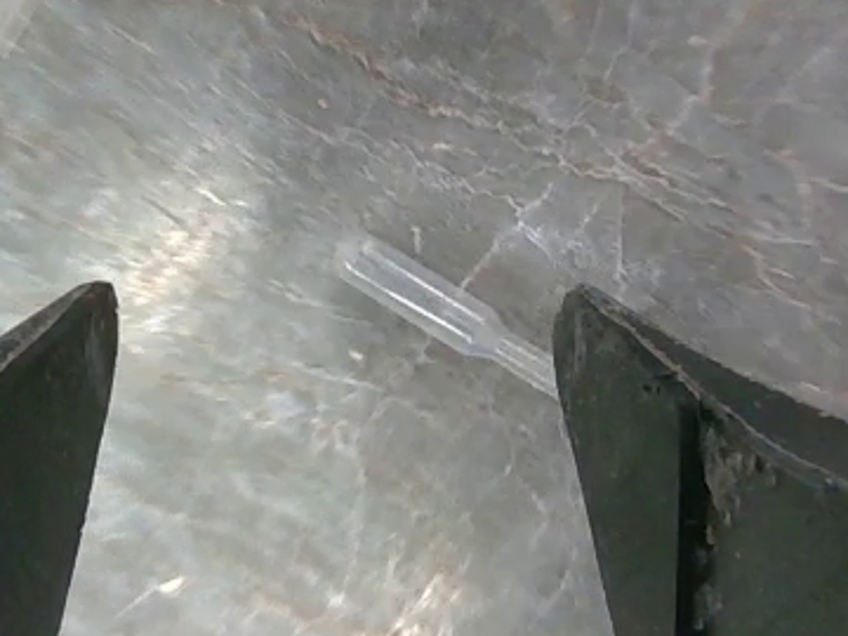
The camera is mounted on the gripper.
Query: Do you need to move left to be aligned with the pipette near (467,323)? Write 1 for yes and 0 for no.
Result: 0
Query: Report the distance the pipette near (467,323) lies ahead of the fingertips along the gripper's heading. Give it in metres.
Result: Around 0.027 metres forward.
